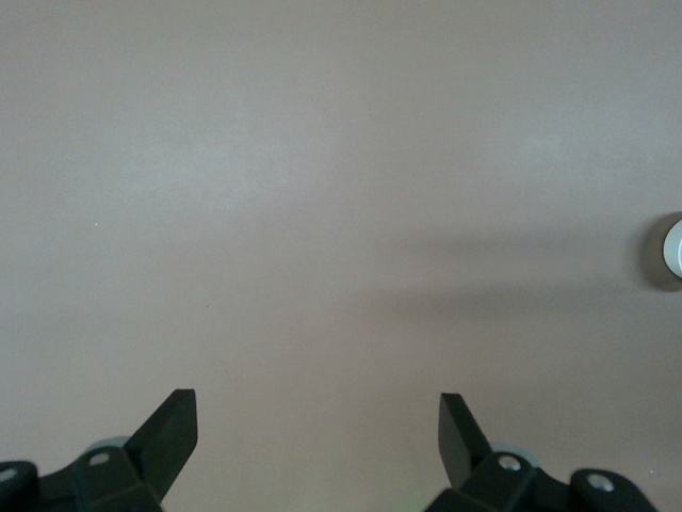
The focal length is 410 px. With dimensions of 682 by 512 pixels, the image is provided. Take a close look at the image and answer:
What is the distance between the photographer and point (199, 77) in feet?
1.924

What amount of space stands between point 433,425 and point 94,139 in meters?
0.673

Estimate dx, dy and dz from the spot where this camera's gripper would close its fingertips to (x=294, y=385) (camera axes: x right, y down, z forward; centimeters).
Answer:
(-6.8, 13.4, 48.4)

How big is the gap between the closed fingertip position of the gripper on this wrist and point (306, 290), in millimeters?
467

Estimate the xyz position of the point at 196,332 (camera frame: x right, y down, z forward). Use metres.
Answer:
(-0.229, 0.111, 0.638)

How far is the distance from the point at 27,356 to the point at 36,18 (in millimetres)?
499

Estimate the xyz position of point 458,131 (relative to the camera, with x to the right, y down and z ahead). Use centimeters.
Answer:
(16.5, -18.6, 59.5)

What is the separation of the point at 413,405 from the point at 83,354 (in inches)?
20.70

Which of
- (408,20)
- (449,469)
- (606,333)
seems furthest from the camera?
(606,333)

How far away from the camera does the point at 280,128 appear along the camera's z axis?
59.6cm

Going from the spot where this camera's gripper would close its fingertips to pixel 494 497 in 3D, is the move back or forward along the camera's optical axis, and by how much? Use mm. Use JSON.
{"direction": "back", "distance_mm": 69}

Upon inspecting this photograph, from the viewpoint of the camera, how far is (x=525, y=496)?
3.74 inches

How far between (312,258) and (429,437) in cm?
34.2

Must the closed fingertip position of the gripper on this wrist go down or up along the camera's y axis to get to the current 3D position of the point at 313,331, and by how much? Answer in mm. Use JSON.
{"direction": "down", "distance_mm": 46}

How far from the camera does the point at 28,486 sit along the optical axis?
100 mm

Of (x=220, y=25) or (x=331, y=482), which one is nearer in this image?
(x=220, y=25)

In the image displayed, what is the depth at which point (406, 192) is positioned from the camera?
608 millimetres

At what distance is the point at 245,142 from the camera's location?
1.966 feet

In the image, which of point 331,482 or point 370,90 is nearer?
point 370,90

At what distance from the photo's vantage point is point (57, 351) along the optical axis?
642 millimetres

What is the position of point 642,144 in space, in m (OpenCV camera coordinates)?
(0.433, -0.169, 0.596)

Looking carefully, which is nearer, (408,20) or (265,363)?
(408,20)

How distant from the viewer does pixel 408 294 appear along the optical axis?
62.8 centimetres

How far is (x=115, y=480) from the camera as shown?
10.3cm

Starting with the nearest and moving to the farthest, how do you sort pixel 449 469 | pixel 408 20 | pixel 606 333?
pixel 449 469, pixel 408 20, pixel 606 333

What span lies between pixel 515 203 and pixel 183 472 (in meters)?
0.673

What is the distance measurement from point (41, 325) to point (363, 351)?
1.653 ft
